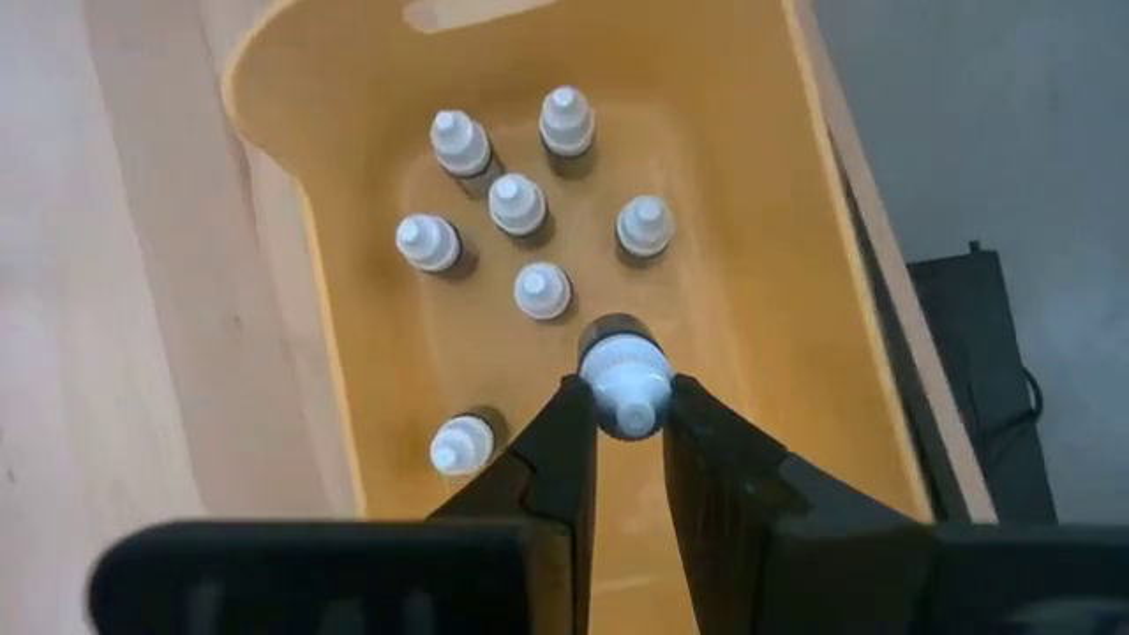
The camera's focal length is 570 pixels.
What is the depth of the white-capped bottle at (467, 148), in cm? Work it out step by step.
True size: about 1.7 cm
Edge pixels: (445, 170), (485, 132)
Size in pixels = sqrt((485 - 445)^2 + (170 - 132)^2) = 55 px
Depth = focal length * true size / size in pixels = 570 * 1.7 / 55 = 17.6 cm
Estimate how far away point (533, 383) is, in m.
0.207
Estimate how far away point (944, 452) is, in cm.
18.3
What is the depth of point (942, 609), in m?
0.035
